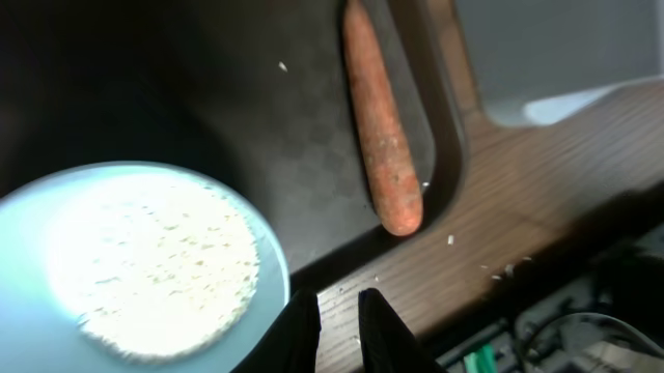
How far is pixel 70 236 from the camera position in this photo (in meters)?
0.152

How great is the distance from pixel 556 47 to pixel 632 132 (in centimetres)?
17.6

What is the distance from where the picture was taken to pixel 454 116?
0.197m

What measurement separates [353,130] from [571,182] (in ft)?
0.618

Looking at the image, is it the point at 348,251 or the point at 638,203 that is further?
the point at 638,203

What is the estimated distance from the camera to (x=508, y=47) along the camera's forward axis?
0.182 m

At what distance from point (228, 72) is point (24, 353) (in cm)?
15.4

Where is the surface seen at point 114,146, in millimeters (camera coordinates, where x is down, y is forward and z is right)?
(-20, 160, -106)

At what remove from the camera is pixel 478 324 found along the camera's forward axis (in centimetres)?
24.9

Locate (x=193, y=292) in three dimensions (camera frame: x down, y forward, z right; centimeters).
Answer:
(5.5, 17.4, -7.3)

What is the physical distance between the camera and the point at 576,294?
0.835 feet

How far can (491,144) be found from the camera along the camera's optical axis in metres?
0.230

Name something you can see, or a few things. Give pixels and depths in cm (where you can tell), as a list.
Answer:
- thin orange carrot (379, 123): 17.6 cm
- pale blue bowl (274, 258)

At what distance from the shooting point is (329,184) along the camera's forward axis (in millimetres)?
197

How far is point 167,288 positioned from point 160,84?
10.2cm

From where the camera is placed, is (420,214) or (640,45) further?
(420,214)

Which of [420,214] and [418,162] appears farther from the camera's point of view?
[418,162]

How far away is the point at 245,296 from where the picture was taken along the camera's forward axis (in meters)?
0.181
